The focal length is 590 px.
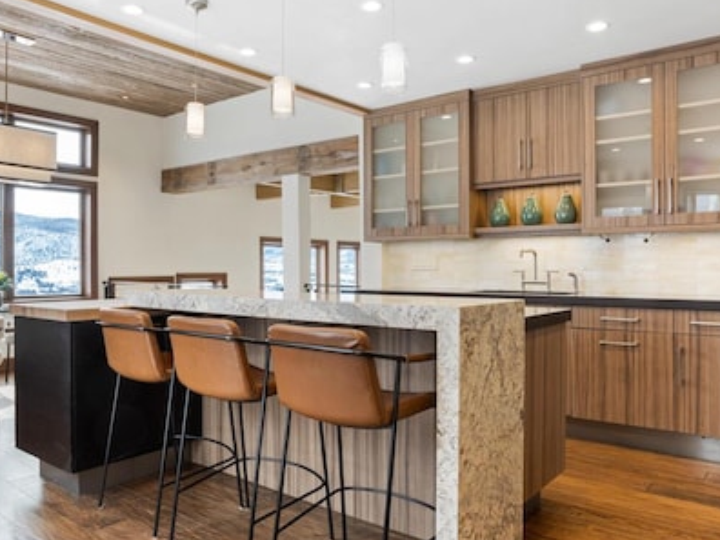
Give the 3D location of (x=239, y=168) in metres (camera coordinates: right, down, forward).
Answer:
(-1.38, -1.16, 6.72)

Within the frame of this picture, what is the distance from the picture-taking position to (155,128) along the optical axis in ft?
25.1

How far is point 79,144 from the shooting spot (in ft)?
22.7

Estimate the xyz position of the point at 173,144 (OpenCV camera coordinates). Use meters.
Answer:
(-2.39, -1.61, 7.56)

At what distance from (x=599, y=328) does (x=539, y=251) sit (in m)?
1.13

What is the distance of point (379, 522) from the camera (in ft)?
8.15

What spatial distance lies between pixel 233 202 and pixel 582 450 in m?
6.46

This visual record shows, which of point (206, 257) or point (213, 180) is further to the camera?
point (206, 257)

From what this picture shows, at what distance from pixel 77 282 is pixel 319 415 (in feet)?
19.8

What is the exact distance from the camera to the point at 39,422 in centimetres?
292

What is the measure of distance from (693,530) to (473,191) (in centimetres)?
294

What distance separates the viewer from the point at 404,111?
516 cm

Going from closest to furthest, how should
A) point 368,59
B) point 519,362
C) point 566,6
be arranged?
point 519,362
point 566,6
point 368,59

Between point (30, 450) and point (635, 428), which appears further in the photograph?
point (635, 428)

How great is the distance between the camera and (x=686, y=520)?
2582mm

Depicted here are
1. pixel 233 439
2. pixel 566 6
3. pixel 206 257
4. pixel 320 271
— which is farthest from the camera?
pixel 320 271

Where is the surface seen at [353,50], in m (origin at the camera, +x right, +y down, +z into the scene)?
(-0.04, -1.46, 3.94)

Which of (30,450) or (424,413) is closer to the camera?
(424,413)

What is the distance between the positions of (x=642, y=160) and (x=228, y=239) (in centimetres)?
606

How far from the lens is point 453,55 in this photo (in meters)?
4.02

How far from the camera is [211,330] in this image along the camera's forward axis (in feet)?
7.08

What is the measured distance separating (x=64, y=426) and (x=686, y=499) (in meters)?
2.98

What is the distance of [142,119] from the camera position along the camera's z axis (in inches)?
295
